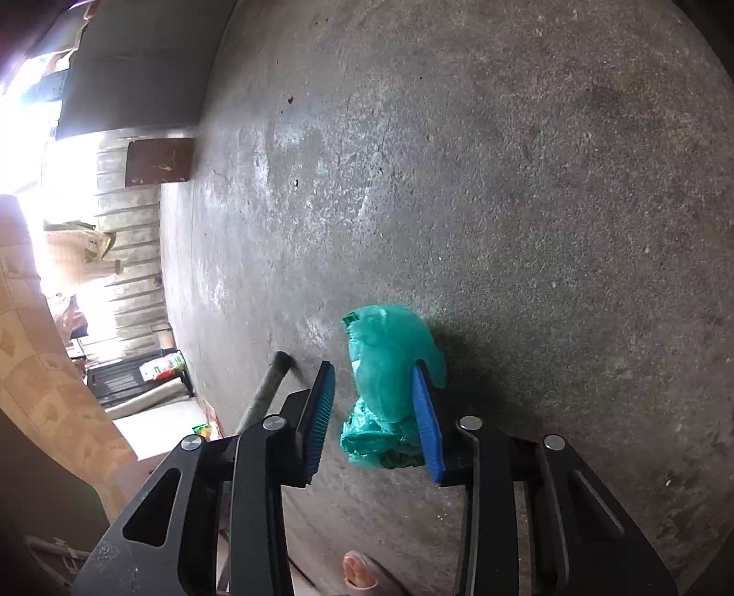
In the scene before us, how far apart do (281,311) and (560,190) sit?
0.23 m

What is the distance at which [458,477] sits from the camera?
6.2cm

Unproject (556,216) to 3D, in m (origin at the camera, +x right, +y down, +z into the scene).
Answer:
(0.066, -0.031, 0.083)

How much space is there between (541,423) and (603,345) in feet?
0.14

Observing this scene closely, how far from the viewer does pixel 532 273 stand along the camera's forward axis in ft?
0.31

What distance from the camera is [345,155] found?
152 millimetres

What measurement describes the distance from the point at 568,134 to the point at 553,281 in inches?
2.23

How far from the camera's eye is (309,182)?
0.599 feet

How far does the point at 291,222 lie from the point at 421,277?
0.13m

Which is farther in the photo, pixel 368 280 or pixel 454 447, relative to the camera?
pixel 368 280

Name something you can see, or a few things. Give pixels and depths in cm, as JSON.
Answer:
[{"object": "green bag", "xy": [394, 366], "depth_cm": 10.8}, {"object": "concrete floor", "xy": [527, 183], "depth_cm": 8.8}, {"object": "table leg", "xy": [266, 390], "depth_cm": 23.6}]

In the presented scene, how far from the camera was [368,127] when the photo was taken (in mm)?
136

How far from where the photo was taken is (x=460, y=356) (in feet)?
0.40

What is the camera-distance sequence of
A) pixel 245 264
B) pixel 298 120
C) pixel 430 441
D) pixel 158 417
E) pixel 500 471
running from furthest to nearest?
1. pixel 158 417
2. pixel 245 264
3. pixel 298 120
4. pixel 430 441
5. pixel 500 471

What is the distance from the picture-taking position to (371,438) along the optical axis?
11.2 centimetres

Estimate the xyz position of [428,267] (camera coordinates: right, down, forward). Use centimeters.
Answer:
(2.5, -1.6, 12.8)

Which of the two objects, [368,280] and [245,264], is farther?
[245,264]

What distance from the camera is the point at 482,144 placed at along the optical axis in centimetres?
9.6
